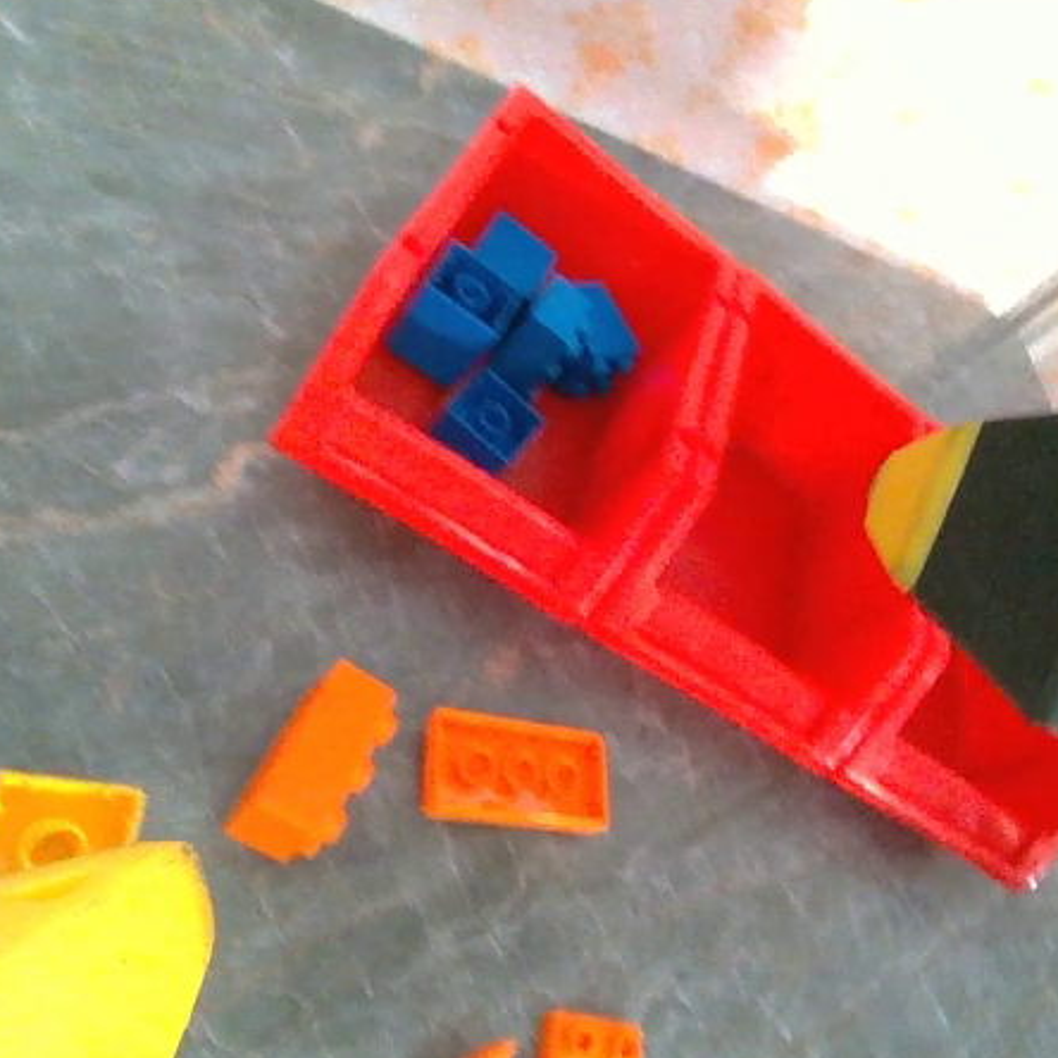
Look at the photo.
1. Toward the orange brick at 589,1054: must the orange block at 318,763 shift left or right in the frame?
Right
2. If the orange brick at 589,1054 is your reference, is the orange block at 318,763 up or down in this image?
Up
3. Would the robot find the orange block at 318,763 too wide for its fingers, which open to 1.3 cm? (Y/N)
Y
